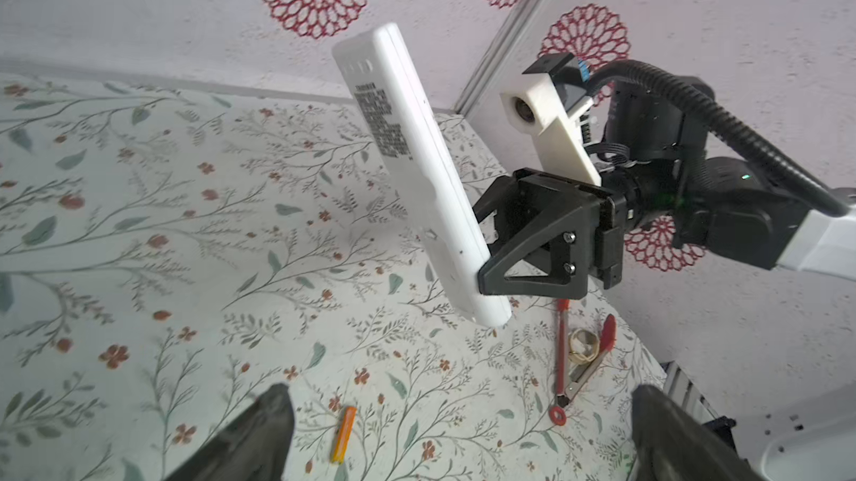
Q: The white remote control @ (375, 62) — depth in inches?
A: Approx. 6.6 inches
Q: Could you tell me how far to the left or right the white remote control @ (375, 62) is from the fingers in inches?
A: Left 1.6 inches
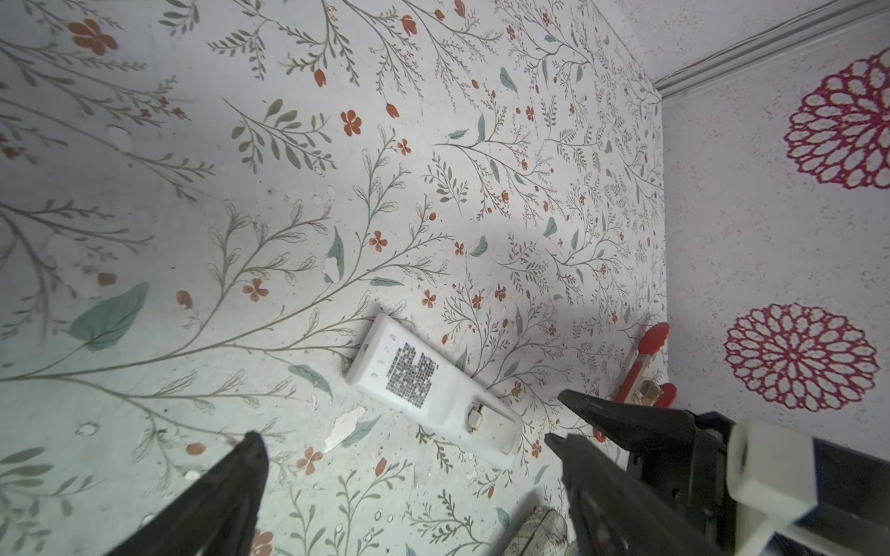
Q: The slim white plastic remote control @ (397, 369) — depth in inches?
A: Approx. 8.3 inches
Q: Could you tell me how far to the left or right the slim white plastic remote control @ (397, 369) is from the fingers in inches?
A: Left 0.5 inches
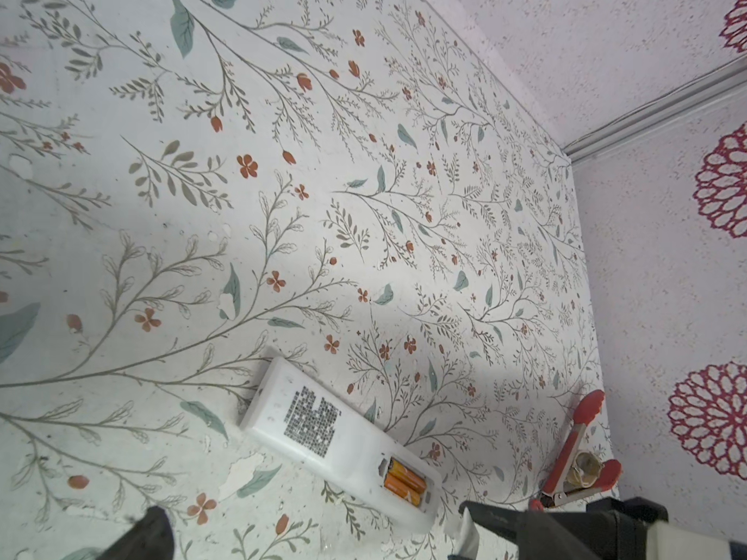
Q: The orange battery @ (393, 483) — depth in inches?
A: Approx. 10.7 inches
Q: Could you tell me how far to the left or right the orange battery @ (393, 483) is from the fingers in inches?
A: Right 1.4 inches
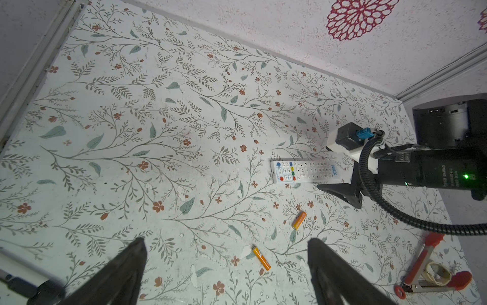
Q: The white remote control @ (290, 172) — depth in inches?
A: Approx. 16.1 inches
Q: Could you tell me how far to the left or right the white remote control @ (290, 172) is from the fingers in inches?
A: Right 5.9 inches
